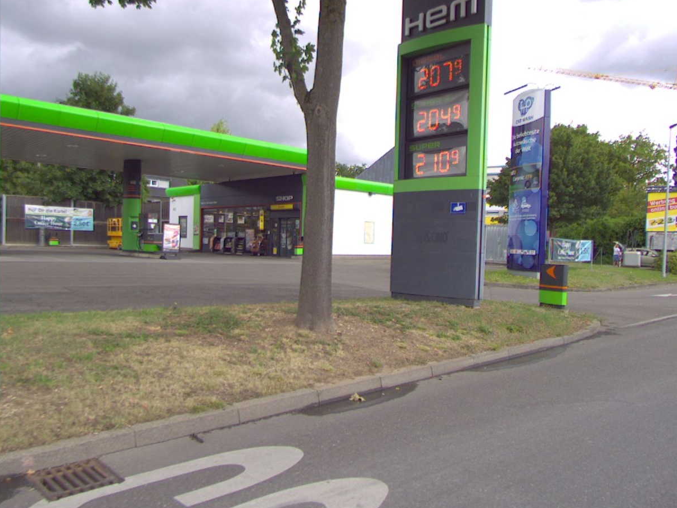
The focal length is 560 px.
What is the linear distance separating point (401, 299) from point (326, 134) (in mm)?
5026

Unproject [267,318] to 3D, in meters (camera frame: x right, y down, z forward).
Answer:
(-1.03, 0.91, 8.08)

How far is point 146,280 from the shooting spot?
13.4 metres

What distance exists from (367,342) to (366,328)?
22.1 inches

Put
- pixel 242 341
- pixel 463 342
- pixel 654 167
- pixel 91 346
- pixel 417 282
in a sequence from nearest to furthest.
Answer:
pixel 91 346, pixel 242 341, pixel 463 342, pixel 417 282, pixel 654 167

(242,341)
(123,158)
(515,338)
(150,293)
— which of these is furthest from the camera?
(123,158)

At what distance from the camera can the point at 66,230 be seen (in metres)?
39.8

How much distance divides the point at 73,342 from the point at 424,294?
300 inches

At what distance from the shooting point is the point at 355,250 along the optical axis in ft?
104

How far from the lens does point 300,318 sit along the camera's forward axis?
7689 millimetres

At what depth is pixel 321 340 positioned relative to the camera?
717 centimetres

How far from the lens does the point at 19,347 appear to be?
220 inches

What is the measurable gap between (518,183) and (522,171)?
0.51m

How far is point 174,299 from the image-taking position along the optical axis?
1070 centimetres

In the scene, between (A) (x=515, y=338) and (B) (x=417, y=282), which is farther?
(B) (x=417, y=282)

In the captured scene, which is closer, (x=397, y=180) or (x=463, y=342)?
(x=463, y=342)

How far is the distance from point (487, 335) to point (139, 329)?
5225 millimetres

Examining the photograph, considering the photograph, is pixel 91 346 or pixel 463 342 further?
pixel 463 342

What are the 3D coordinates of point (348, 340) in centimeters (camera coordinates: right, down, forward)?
(12, 109, 732)

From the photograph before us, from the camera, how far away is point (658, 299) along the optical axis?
19.4 meters

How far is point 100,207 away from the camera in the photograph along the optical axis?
4168 centimetres

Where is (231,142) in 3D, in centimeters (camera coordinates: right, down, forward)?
(-484, -484, 2481)

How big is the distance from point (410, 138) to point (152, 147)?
46.2ft
